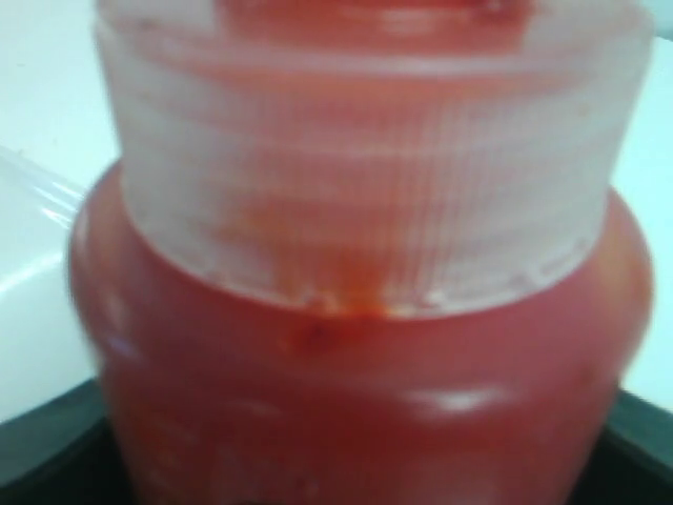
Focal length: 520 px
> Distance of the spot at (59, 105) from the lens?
32.3cm
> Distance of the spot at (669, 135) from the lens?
27.4cm
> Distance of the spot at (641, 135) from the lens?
27.6cm
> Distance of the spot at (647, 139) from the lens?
27.4cm
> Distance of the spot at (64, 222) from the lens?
27.9cm
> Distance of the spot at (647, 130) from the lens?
27.7cm
